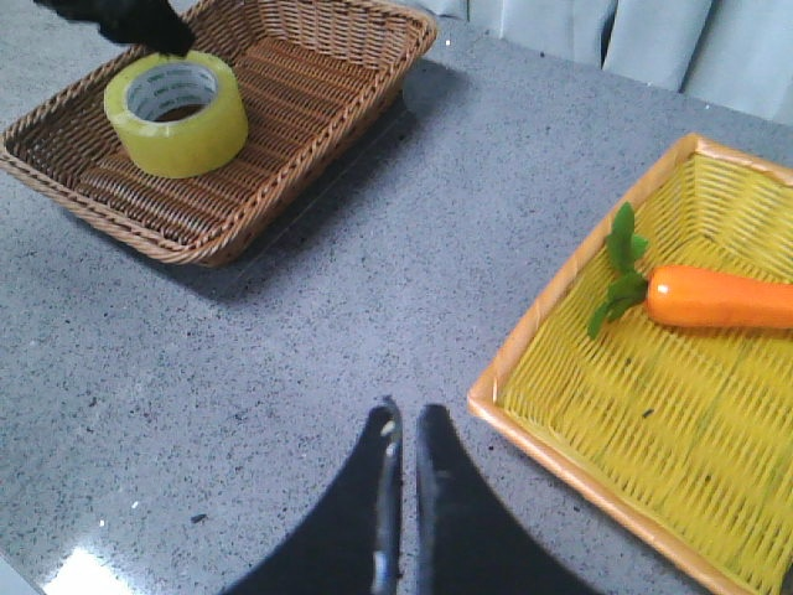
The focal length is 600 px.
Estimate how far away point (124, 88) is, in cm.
52.6
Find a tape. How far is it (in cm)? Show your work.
Position in the image: (187, 124)
Edges: (117, 134), (239, 93)
Apparent size = sqrt((239 - 117)^2 + (134 - 93)^2) = 129 px
Physical size: about 10.6 cm
Depth = focal length * physical size / apparent size = 600 * 10.6 / 129 = 49.3 cm
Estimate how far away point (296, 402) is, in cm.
41.3
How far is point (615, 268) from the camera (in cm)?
40.3
